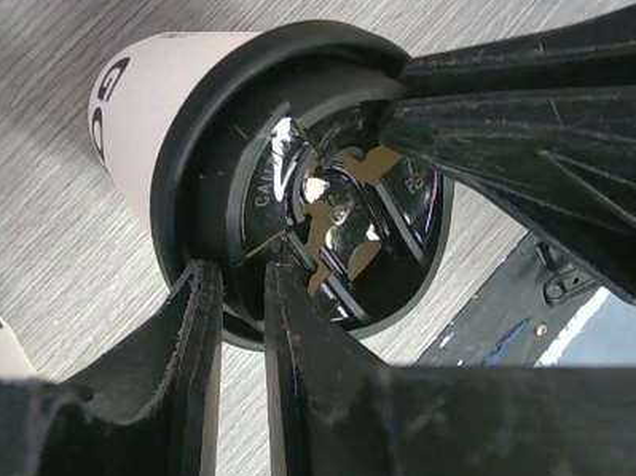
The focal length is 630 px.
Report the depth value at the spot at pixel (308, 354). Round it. From the viewpoint of this photo, the spot at pixel (308, 354) is 4 in away.
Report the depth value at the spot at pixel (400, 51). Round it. From the viewpoint of this photo, the spot at pixel (400, 51) is 6 in away.
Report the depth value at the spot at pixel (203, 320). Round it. From the viewpoint of this photo, the spot at pixel (203, 320) is 4 in away.
